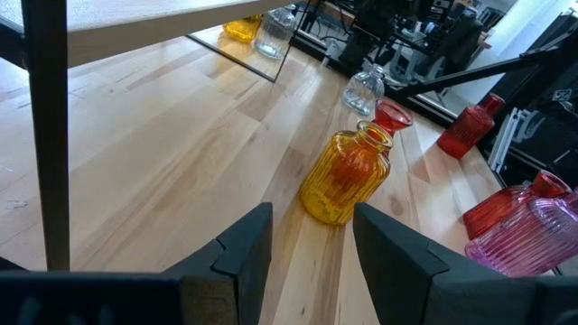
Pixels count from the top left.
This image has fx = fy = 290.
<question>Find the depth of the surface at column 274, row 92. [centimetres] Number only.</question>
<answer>45.3</answer>
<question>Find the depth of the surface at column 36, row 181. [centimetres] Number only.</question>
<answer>19.7</answer>
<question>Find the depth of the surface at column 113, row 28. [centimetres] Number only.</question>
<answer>9.5</answer>
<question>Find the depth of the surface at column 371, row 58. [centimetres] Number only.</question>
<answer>68.7</answer>
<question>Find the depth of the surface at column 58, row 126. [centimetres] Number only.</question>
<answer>8.5</answer>
